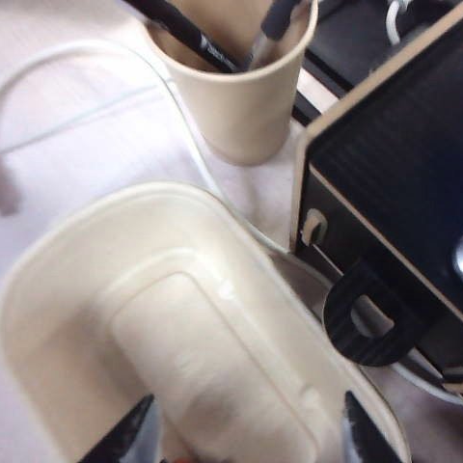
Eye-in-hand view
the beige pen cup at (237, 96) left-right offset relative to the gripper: left by 0.019 m
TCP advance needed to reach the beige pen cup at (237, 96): 0.131 m
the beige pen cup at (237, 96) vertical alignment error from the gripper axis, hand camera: up by 0.031 m
